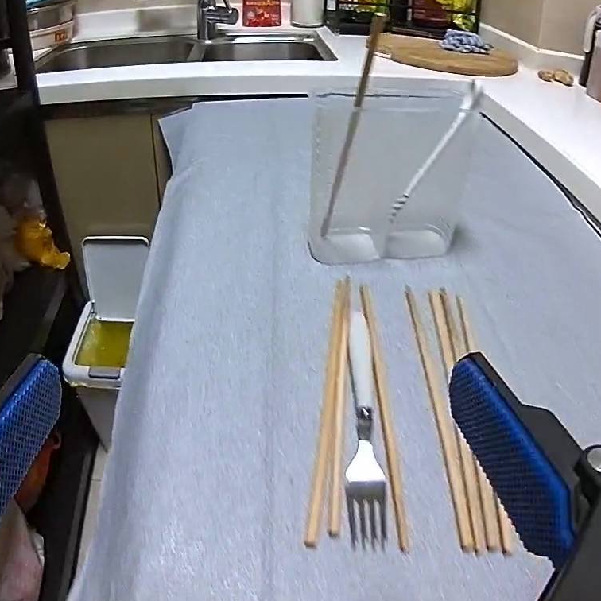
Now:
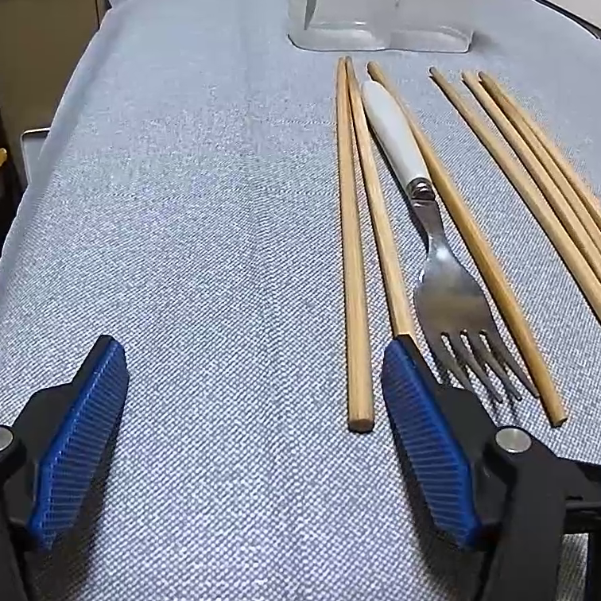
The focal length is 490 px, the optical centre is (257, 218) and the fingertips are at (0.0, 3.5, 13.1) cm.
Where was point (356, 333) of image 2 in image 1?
[315, 497]
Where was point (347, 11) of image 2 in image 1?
[355, 217]
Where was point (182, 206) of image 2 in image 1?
[230, 415]
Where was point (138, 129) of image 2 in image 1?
[202, 350]
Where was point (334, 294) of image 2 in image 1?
[307, 475]
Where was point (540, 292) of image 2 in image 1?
[421, 480]
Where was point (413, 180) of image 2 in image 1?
[362, 406]
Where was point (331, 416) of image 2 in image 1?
[296, 537]
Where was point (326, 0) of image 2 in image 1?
[339, 213]
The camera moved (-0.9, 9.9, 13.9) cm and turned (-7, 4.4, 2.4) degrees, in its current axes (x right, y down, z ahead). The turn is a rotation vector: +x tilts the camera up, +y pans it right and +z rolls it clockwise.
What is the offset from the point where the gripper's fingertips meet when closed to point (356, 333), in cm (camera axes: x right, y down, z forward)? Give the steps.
In image 1: (315, 497)
Lens distortion: too large to triangulate
Estimated depth ≈ 13.1 cm
Right of the camera ≈ 2.8 cm
Down from the camera ≈ 3.2 cm
Offset = (right, down, depth) - fingertips = (2.8, 3.2, 13.1) - (0.0, 3.5, 13.1) = (2.8, -0.3, 0.0) cm
Would the fingertips close on that exact spot? maybe
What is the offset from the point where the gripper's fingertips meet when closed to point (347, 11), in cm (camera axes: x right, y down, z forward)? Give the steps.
In image 1: (355, 217)
Lens distortion: too large to triangulate
Estimated depth ≈ 31.1 cm
Right of the camera ≈ 6.1 cm
Down from the camera ≈ -14.2 cm
Offset = (right, down, depth) - fingertips = (6.1, -14.2, 31.1) - (0.0, 3.5, 13.1) = (6.1, -17.7, 18.0) cm
Would the fingertips close on that exact spot? no
